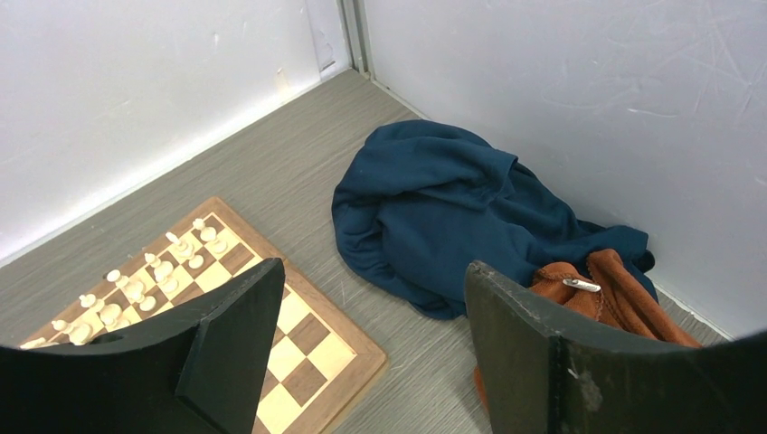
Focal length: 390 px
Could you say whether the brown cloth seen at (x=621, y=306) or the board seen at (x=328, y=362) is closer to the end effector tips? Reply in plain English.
It's the board that's closer.
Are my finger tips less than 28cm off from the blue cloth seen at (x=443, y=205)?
Yes
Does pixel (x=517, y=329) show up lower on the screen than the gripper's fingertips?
Yes.
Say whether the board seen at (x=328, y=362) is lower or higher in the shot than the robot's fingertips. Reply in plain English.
The board seen at (x=328, y=362) is lower in the shot.
